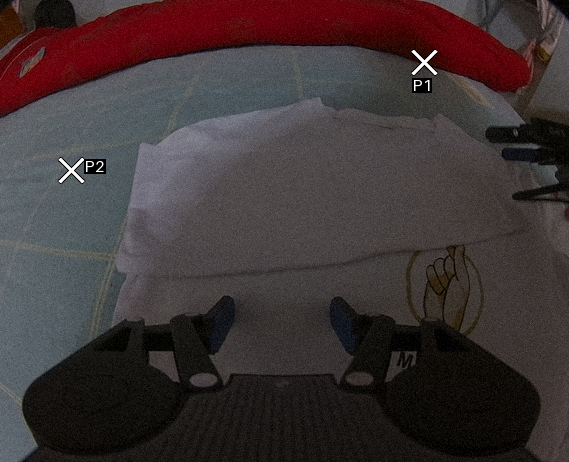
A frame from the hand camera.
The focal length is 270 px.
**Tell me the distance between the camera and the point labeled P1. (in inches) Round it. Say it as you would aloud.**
seventeen inches

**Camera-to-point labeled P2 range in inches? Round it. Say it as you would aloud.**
nine inches

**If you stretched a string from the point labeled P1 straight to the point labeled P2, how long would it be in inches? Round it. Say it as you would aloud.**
twenty-seven inches

